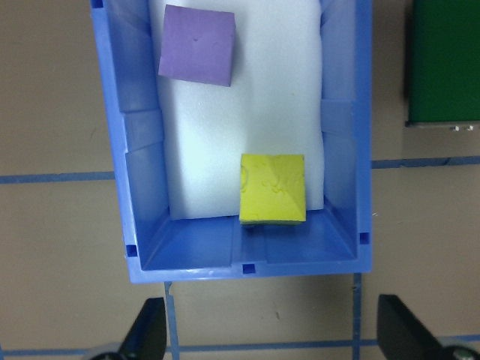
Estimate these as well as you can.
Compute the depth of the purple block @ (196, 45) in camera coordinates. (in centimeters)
That's 29.7 centimeters.

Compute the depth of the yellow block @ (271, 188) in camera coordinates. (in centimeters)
That's 31.5 centimeters.

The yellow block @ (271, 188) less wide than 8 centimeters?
Yes.

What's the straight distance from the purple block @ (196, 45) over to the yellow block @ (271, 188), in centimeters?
14.1 centimeters or so.

